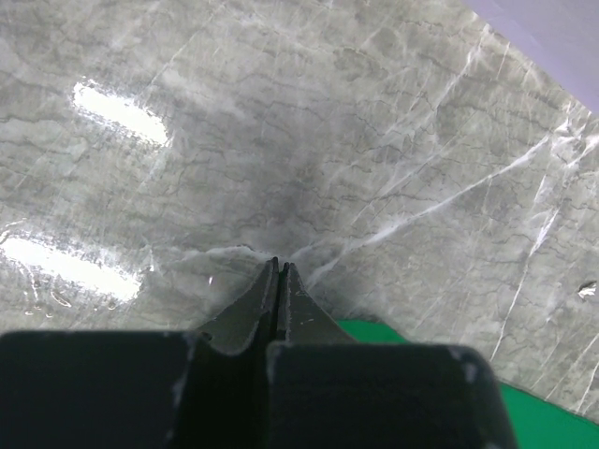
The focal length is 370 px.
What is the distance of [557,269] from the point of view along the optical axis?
0.761 ft

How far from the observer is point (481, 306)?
0.733 feet

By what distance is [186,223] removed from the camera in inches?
6.68

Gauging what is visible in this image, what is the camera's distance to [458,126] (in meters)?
0.192

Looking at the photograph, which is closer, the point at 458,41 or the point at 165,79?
the point at 165,79

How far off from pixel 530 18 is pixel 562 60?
31 mm

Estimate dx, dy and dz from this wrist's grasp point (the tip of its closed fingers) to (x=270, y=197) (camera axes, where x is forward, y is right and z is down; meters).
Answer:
(0.027, -0.008, -0.032)

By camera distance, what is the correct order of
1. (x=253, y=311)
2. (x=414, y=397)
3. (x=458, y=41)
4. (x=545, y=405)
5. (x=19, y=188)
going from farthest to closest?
(x=545, y=405)
(x=458, y=41)
(x=19, y=188)
(x=253, y=311)
(x=414, y=397)

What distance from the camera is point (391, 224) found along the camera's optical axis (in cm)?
19.6

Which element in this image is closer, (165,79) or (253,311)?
(253,311)

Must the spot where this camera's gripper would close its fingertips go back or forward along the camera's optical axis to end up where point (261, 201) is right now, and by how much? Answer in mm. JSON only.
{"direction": "forward", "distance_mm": 26}

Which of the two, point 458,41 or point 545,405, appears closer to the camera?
point 458,41

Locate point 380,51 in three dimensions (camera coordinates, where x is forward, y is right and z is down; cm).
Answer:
(17.3, 3.9, -8.3)

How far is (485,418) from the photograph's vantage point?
1.16 inches

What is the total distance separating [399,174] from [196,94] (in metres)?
0.106

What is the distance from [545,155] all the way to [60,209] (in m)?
0.253

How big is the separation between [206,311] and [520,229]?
0.612 ft

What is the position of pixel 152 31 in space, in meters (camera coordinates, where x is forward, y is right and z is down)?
(0.149, -0.060, -0.080)

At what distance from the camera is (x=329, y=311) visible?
0.650 feet

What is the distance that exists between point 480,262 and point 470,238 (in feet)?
0.059

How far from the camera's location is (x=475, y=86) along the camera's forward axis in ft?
0.621

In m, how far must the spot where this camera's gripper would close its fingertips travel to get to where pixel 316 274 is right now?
0.046

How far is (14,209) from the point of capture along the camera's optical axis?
0.496ft

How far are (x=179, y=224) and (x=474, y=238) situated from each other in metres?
0.162

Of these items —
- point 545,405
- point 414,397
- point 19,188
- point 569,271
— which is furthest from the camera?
point 545,405

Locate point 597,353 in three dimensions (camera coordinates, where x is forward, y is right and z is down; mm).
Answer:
(259, 214, 90)

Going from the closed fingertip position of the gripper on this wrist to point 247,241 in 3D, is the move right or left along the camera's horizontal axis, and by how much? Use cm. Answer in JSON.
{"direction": "left", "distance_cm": 1.9}
